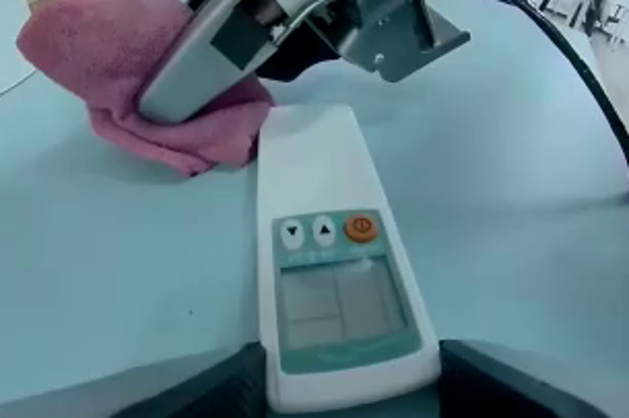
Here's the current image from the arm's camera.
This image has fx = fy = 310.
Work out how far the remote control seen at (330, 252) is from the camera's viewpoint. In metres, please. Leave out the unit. 0.11
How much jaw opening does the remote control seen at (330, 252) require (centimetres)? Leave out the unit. 5
